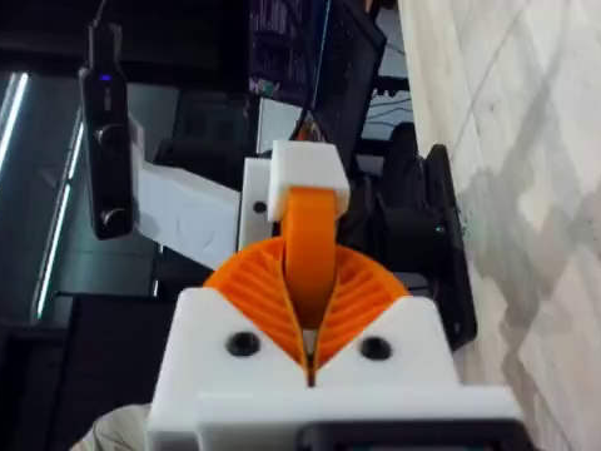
Prompt: whether pixel (164, 188) is farther from the viewer than pixel (18, 196)
Response: nope

Prompt: How far back from the lens is pixel (82, 279)? Measure in millimeters.
Response: about 3044 mm

Prompt: how far between pixel (380, 233) and pixel (453, 98)
Measure in millimeters.
Response: about 162 mm

Prompt: How far would I have to move to get from pixel (319, 268) to pixel (435, 177) in a straight line? Measure in millimeters.
Response: about 340 mm

Prompt: Camera-wise, pixel (380, 233) or pixel (319, 268), which is closer?
Response: pixel (319, 268)

